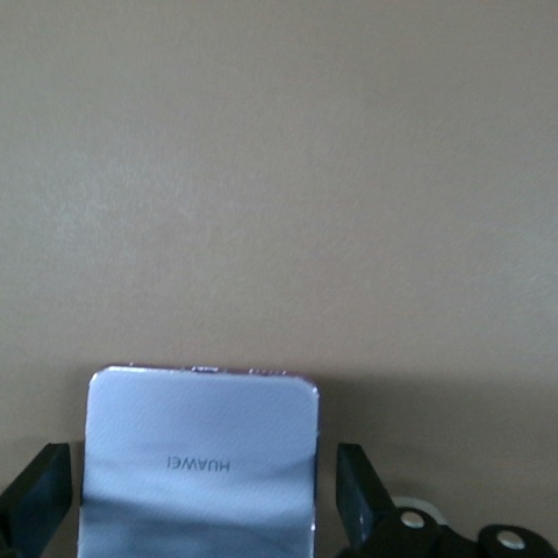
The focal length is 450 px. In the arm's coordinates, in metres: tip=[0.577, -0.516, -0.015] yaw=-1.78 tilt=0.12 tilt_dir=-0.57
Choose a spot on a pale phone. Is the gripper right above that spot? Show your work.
Pale phone: at (197, 471)
Where the gripper would land: (204, 454)
Offset right in the image ≈ -0.002 m
Offset up in the image ≈ 0.005 m (measured in the arm's xy plane; from this camera angle, the point appears below the landing spot)
Image right, in the arm's axes = (cos(yaw), sin(yaw)) = (cos(-1.78), sin(-1.78)) = (-0.208, -0.978)
Image up, in the arm's axes = (-sin(yaw), cos(yaw)) = (0.978, -0.208)
Move = offset right · image right + offset up · image up = -0.002 · (-0.208, -0.978) + 0.005 · (0.978, -0.208) = (0.005, 0.001) m
New position = tip + move = (0.577, -0.516) + (0.005, 0.001) = (0.582, -0.515) m
Length of the move = √(0.005² + 0.001²) = 0.005 m
Lined up (within 0.02 m)? 0.005 < 0.02, so yes
